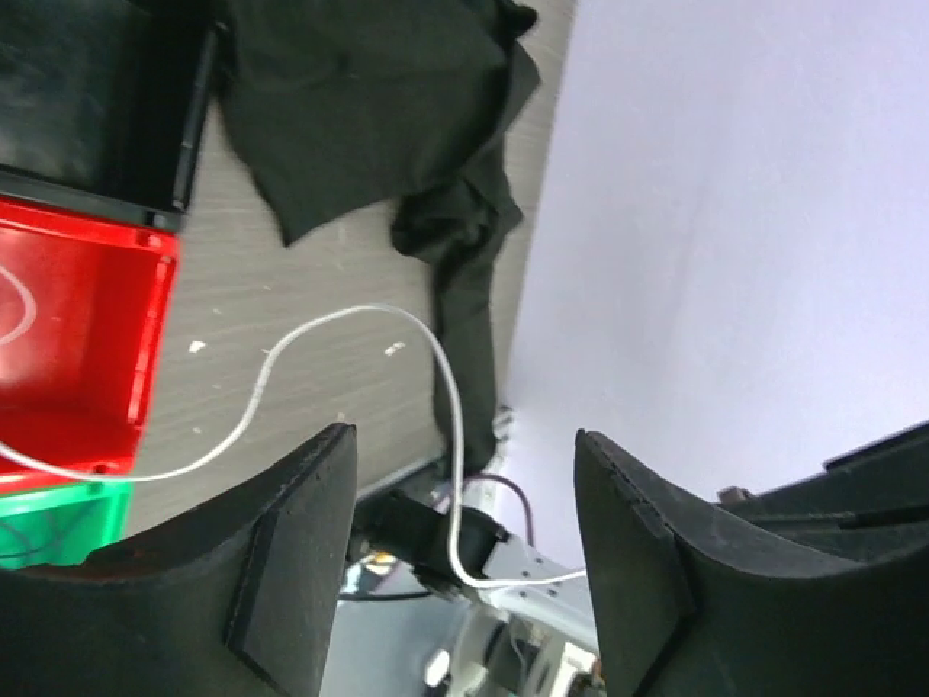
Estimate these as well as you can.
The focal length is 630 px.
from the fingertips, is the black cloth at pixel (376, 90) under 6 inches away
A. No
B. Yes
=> A
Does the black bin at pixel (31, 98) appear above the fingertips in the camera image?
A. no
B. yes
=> B
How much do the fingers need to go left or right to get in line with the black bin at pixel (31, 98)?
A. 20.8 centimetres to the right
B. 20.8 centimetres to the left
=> B
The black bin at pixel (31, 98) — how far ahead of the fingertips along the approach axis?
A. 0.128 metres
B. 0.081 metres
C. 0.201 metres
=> C
